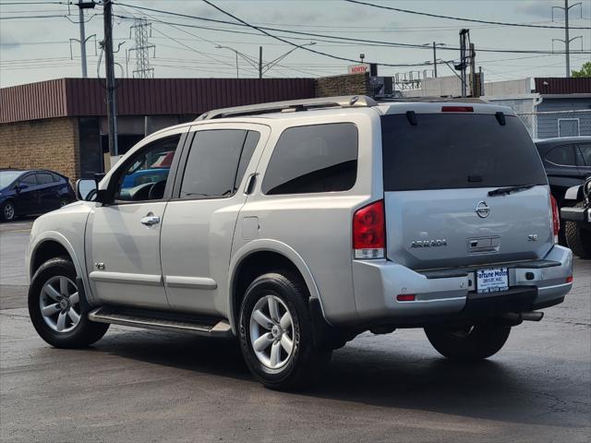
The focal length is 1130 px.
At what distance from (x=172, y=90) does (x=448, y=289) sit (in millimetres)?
38250

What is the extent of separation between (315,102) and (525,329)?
140 inches

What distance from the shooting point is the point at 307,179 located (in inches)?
300

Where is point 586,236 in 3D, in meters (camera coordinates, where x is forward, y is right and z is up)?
(16.56, 4.26, -0.22)

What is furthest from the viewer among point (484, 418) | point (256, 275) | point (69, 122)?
point (69, 122)

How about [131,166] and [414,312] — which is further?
[131,166]

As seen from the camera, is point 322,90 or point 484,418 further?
point 322,90

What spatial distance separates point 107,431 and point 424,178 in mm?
2562

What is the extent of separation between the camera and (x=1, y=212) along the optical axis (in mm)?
32781

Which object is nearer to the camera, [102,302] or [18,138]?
[102,302]

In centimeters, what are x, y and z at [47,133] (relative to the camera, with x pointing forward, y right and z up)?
(4347, -952, 339)

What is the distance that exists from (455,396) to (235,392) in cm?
150

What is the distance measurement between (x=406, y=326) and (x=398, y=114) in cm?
139

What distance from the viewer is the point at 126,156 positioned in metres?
9.37

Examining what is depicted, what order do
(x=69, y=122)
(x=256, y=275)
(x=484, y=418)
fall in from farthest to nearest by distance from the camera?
(x=69, y=122) → (x=256, y=275) → (x=484, y=418)

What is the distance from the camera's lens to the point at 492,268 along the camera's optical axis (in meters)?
7.45

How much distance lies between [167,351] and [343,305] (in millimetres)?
2820

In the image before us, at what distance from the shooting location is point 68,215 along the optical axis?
9.70m

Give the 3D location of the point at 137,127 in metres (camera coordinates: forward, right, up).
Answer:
(44.12, -6.17, 3.65)

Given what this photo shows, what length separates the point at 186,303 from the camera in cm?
847

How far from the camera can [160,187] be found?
891cm

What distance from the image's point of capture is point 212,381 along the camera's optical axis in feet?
26.8

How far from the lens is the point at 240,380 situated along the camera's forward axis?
8195 millimetres
